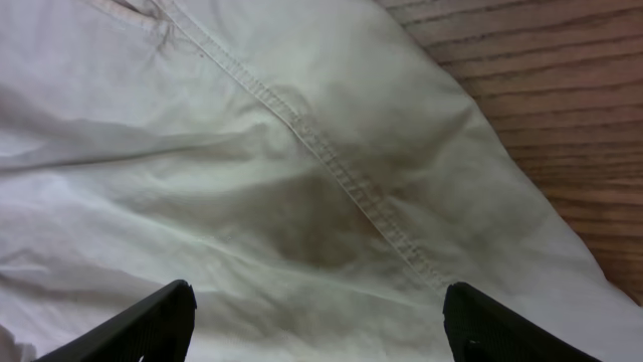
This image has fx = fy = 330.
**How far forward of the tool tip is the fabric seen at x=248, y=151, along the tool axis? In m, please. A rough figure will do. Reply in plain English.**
In the pointing direction, the distance still to close between the jaws and the fabric is 0.11 m.

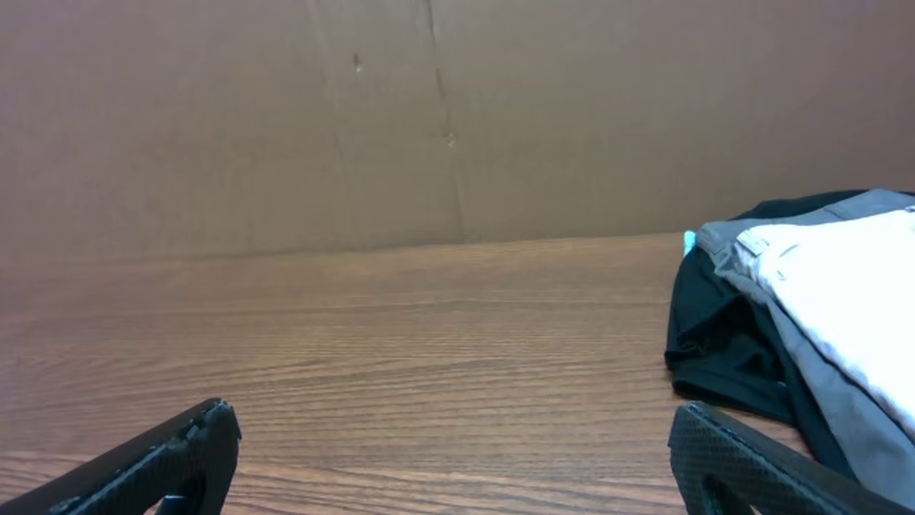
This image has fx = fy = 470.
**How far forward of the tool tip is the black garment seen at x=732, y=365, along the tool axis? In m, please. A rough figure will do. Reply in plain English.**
In the pointing direction, the distance still to close between the jaws and the black garment is 0.20 m.

